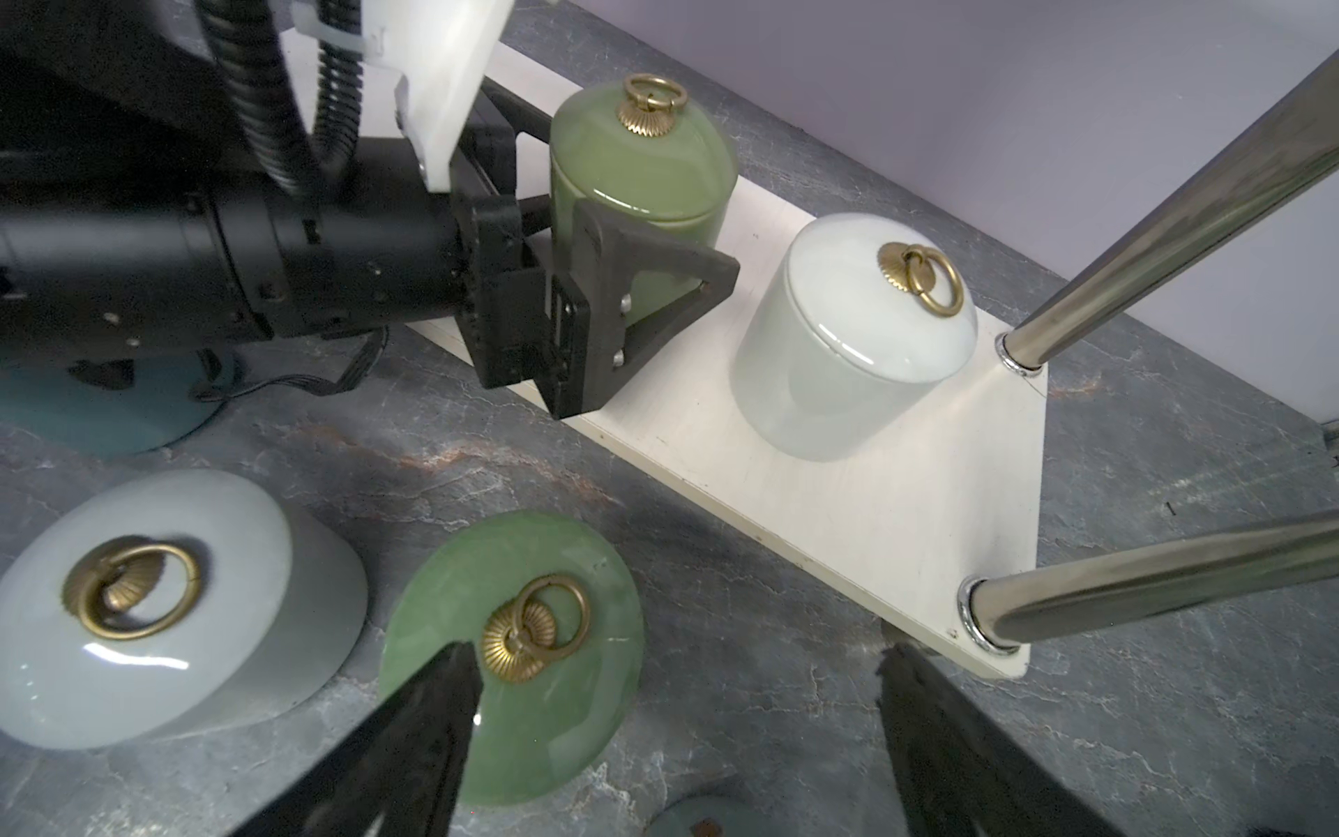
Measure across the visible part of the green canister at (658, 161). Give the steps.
Actual size ≈ 6.7 cm
Edges: (551, 177), (735, 151)
Size in pixels = √((735 − 551)² + (177 − 151)²) = 186 px
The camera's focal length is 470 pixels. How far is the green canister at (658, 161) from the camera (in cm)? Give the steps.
Depth = focal length × actual size / size in pixels = 470 × 6.7 / 186 = 16.9 cm
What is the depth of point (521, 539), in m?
0.157
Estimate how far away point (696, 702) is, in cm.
22.7
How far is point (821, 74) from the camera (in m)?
0.435
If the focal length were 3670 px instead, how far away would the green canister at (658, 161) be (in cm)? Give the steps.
Depth = focal length × actual size / size in pixels = 3670 × 6.7 / 186 = 132.2 cm
